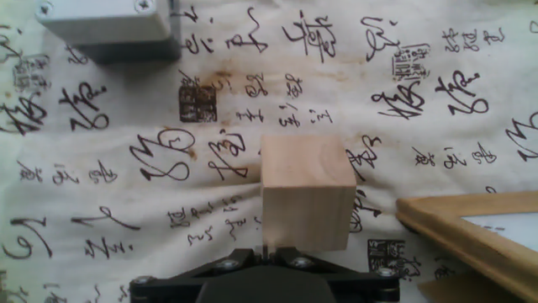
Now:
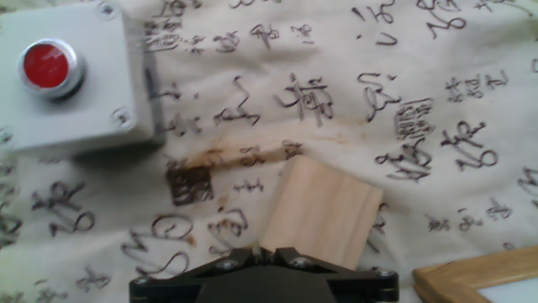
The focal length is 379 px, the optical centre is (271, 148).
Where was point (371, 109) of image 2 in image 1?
[371, 49]
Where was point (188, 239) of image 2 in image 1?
[190, 152]
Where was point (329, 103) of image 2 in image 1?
[332, 42]
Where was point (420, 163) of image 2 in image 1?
[414, 104]
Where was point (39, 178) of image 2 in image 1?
[68, 76]
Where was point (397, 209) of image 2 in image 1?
[387, 143]
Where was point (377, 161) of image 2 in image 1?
[373, 98]
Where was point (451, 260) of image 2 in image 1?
[434, 196]
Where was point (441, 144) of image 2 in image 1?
[436, 89]
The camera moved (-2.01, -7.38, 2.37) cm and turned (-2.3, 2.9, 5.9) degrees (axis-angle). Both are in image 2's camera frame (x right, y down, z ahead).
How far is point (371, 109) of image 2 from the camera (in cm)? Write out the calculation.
In image 1: (371, 49)
Lens distortion: small
With the camera's turn undone = (371, 49) rotated by (2.3, -2.9, -5.9) degrees = (340, 25)
Shift in y = 25 − 109 = -84 px
Pixels from centre = 25 − 148 = -123 px
Depth = (focal length × move down − pixels from centre × move ahead) / shift = (379 × (-7.38) − (-123) × 2.37) / (-84) = (-2797.02 − (-291.51)) / (-84) = -2505.51 / (-84) = 29.8 cm
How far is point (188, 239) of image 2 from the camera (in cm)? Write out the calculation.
In image 1: (190, 152)
Lens distortion: small
With the camera's turn undone = (190, 152) rotated by (2.3, -2.9, -5.9) degrees = (170, 146)
Shift in y = 146 − 239 = -93 px
Pixels from centre = 146 − 148 = -2 px
Depth = (focal length × move down − pixels from centre × move ahead) / shift = (379 × (-7.38) − (-2) × 2.37) / (-93) = (-2797.02 − (-4.74)) / (-93) = -2792.28 / (-93) = 30.0 cm
